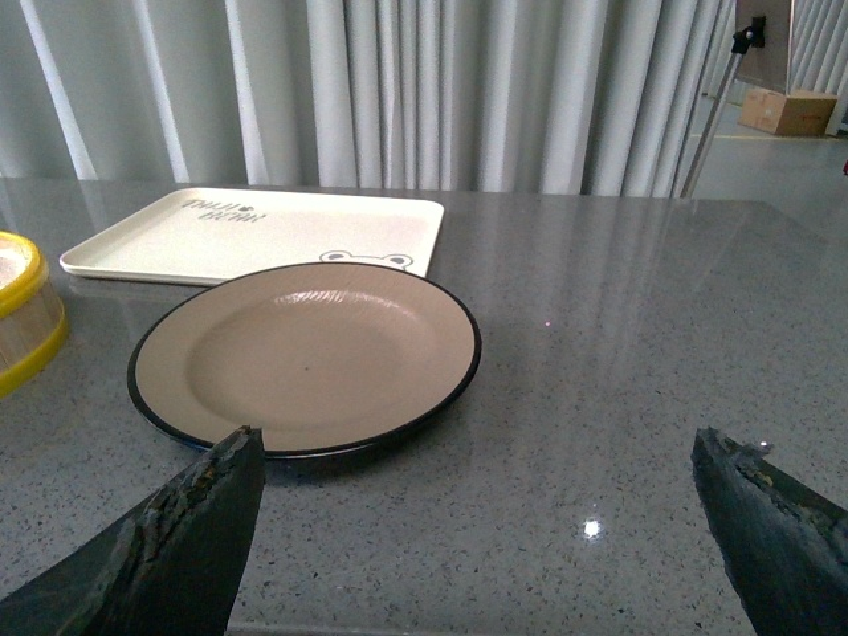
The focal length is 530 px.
Estimate how much forward motion is left before the fingertips draw level with the brown plate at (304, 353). In inches, please. Leave out the unit.
9.8

Checking alignment with the brown plate: does the arm go left or right?
left

